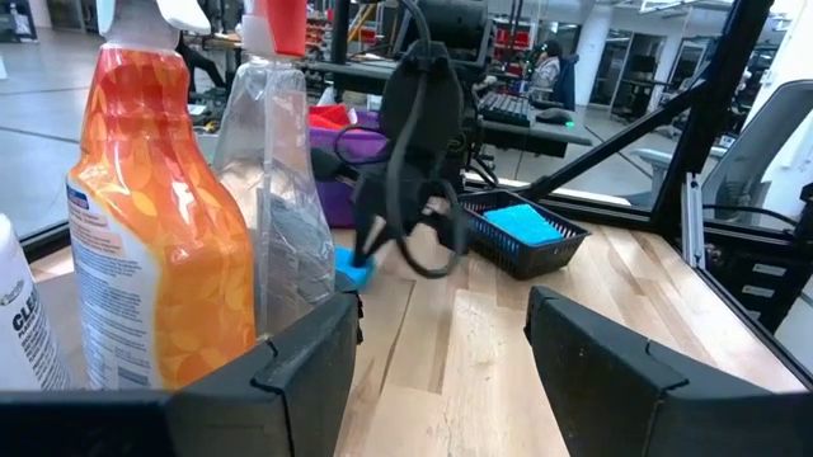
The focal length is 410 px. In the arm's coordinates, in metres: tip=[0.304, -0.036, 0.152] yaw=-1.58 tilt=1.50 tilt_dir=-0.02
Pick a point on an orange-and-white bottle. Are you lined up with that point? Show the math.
Orange-and-white bottle: pixel (151, 217)
Where the gripper would land if lowered straight down: below the image
Error right in the image ≈ -0.127 m
Error up in the image ≈ 0.082 m
Image right, in the arm's axes = (cos(yaw), sin(yaw)) = (cos(-1.58), sin(-1.58)) = (-0.009, -1.000)
Image up, in the arm's axes = (-sin(yaw), cos(yaw)) = (1.000, -0.009)
Move = error right × image right + error up × image up = -0.127 × (-0.009, -1.000) + 0.082 × (1.000, -0.009) = (0.083, 0.126) m
New position = tip + move = (0.304, -0.036) + (0.083, 0.126) = (0.387, 0.090) m
Distance to move = √(0.083² + 0.126²) = 0.151 m
Lined up (within 0.02 m)? 0.151 ≥ 0.02, so no
